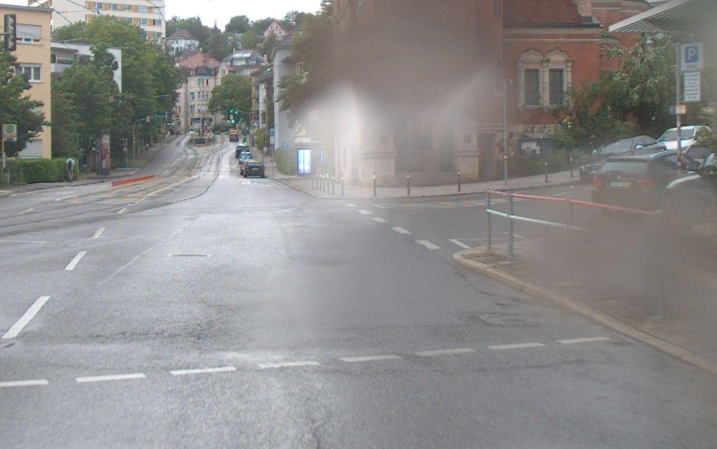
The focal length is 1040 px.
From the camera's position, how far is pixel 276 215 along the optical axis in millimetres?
25623

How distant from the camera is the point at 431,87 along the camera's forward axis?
49446 mm

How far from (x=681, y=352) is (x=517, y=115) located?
38.7 metres

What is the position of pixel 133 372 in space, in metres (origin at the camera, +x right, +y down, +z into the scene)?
(-1.64, 1.02, 7.59)

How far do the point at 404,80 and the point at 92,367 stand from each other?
42.5 meters

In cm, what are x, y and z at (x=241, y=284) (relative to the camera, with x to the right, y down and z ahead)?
(-143, 70, 1277)

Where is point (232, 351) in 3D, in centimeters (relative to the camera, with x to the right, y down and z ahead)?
(-102, 98, 847)

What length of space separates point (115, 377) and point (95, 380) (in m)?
0.14

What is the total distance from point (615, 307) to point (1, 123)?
56815 millimetres

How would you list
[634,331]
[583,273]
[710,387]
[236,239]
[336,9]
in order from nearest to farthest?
[710,387] → [634,331] → [583,273] → [236,239] → [336,9]

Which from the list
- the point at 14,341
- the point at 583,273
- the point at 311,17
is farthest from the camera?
the point at 311,17

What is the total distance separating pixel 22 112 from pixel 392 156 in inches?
1176

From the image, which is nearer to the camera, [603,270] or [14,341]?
[14,341]

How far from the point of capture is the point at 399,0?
4482 centimetres

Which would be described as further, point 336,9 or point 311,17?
point 311,17

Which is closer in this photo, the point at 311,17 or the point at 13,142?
the point at 13,142

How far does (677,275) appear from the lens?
1247 cm

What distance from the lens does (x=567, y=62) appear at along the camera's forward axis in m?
50.0

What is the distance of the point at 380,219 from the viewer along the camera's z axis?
949 inches

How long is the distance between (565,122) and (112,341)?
39450 millimetres

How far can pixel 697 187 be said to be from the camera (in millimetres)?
14036

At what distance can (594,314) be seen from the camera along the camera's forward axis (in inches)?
412

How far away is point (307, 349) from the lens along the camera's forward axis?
8.51 m
